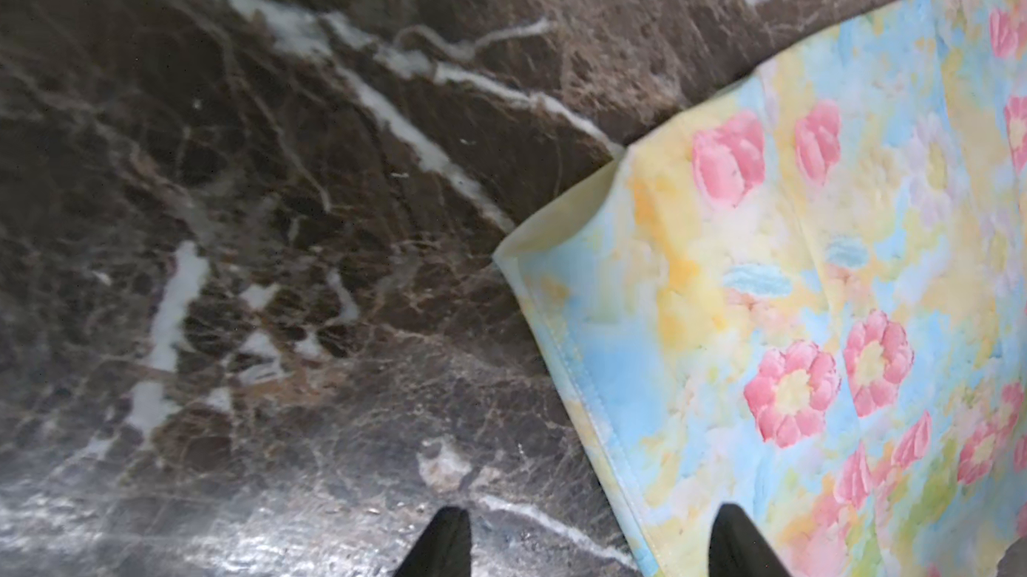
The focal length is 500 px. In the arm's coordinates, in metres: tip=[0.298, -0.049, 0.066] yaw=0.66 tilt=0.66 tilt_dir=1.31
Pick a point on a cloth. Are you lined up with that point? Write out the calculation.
Cloth: at (802, 292)
Going straight down, the gripper lands at: (473, 426)
Error right in the picture ≈ 0.133 m
Error up in the picture ≈ 0.027 m
Picture right, in the arm's axes = (cos(yaw), sin(yaw)) = (cos(0.66), sin(0.66)) = (0.790, 0.613)
Picture up, in the arm's axes = (-sin(yaw), cos(yaw)) = (-0.613, 0.790)
Move = error right × picture right + error up × picture up = 0.133 × (0.790, 0.613) + 0.027 × (-0.613, 0.790) = (0.089, 0.103) m
Target = tip + move = (0.298, -0.049) + (0.089, 0.103) = (0.387, 0.054) m
Distance to move = √(0.089² + 0.103²) = 0.136 m
Lined up (within 0.02 m)? 0.136 ≥ 0.02, so no
